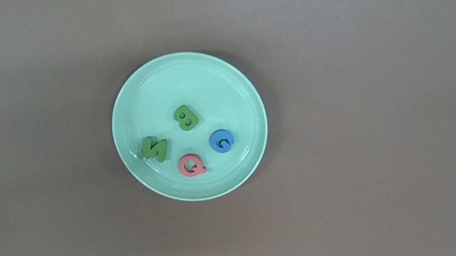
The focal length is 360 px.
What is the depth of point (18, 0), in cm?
42.1
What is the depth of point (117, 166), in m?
0.50
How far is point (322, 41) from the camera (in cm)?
45.3
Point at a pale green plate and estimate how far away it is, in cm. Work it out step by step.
Location: (201, 82)
Endpoints: (112, 126), (267, 126)
Apparent size = 267 - 112 = 155 px
Actual size: about 19.7 cm
Distance from the camera = focal length * actual size / apparent size = 360 * 19.7 / 155 = 45.8 cm
